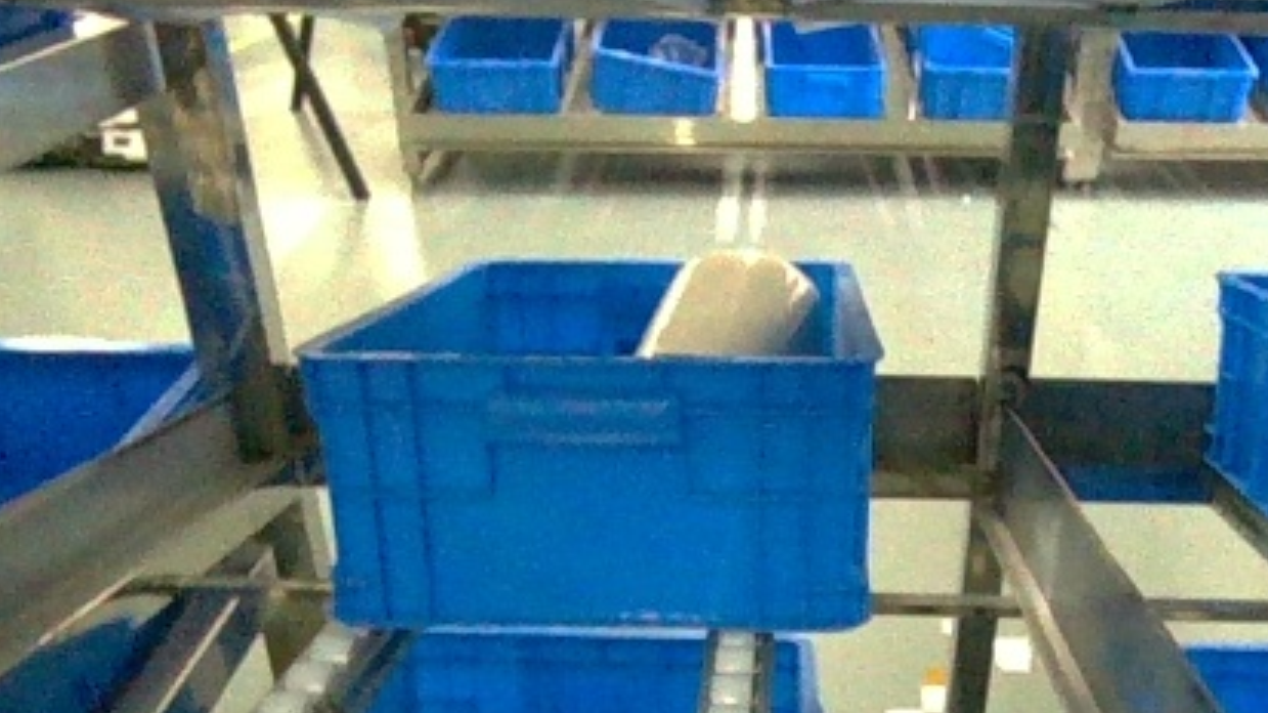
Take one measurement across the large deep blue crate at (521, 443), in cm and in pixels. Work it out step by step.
Physical size ~ 30.1 cm
Edge pixels: (323, 442), (869, 447)
Size in the image = sqrt((869 - 323)**2 + (447 - 442)**2) = 546 px
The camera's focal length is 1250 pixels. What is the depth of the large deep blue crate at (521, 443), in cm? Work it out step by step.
Depth = focal length * physical size / size in the image = 1250 * 30.1 / 546 = 68.9 cm
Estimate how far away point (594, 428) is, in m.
0.67
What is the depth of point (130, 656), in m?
1.02
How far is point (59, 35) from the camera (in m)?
0.84
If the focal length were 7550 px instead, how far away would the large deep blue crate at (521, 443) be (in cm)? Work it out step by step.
Depth = focal length * physical size / size in the image = 7550 * 30.1 / 546 = 416.2 cm
